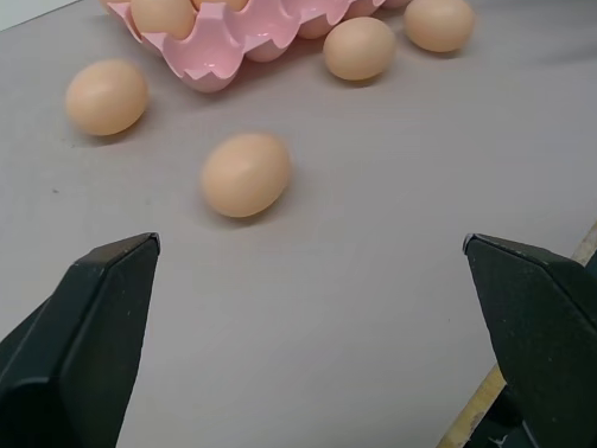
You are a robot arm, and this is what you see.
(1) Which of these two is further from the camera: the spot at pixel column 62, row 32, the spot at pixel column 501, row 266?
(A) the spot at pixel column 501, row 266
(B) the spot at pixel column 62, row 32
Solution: (B)
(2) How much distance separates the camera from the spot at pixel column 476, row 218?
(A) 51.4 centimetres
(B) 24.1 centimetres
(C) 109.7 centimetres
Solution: (B)
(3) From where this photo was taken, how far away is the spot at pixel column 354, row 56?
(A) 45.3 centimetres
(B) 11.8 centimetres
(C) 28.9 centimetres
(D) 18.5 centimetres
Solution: (C)
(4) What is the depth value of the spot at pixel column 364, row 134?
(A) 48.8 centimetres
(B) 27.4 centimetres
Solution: (B)
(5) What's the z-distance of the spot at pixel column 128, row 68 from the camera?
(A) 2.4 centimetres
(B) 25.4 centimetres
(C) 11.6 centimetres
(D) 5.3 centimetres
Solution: (B)
